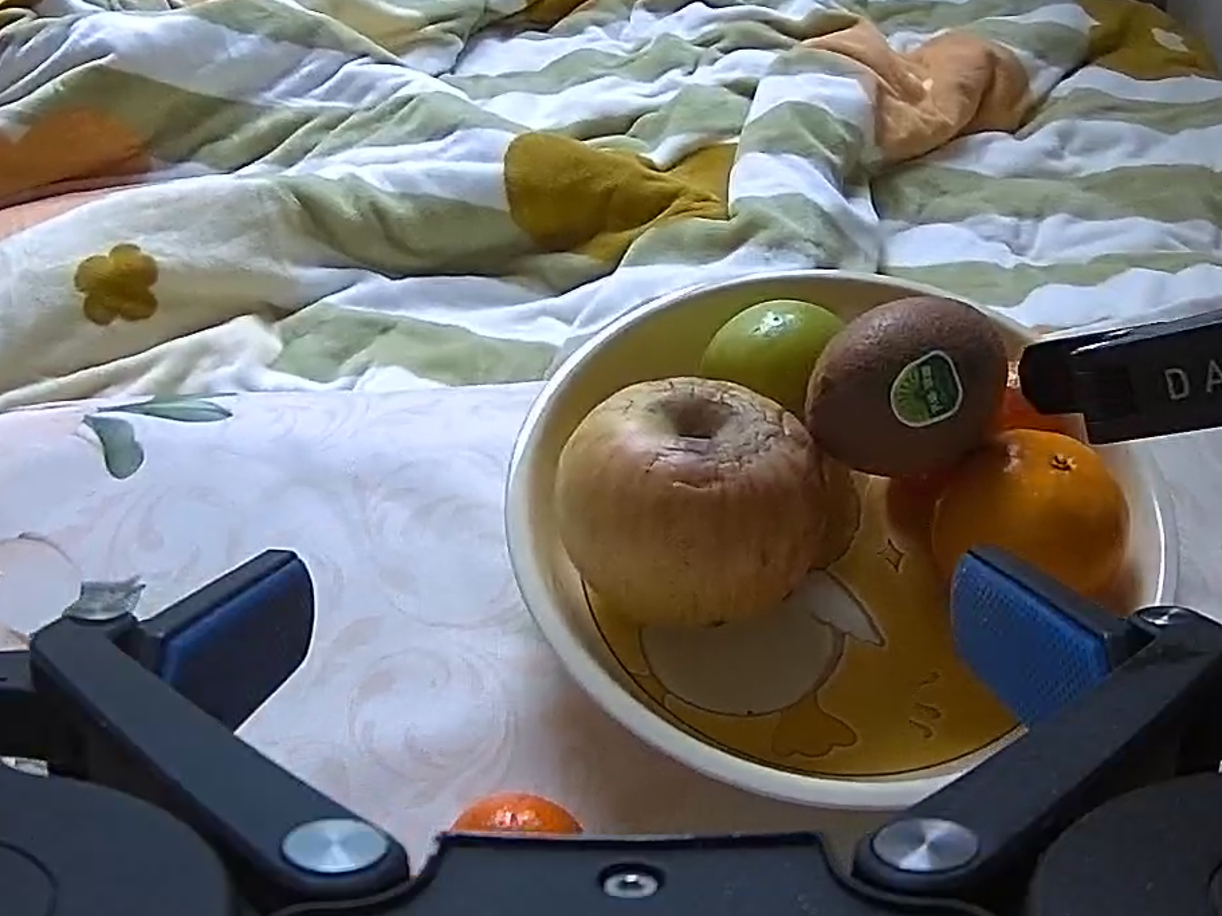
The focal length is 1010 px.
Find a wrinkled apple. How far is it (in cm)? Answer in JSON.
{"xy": [699, 502], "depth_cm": 23.3}
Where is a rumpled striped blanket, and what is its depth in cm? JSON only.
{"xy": [364, 146], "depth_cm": 76.5}
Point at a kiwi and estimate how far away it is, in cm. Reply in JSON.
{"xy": [907, 388], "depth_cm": 24.5}
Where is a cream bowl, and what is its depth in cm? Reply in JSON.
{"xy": [1155, 549], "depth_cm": 25.5}
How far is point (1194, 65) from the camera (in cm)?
95.4
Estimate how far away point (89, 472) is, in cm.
31.9
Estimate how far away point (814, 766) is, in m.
0.235
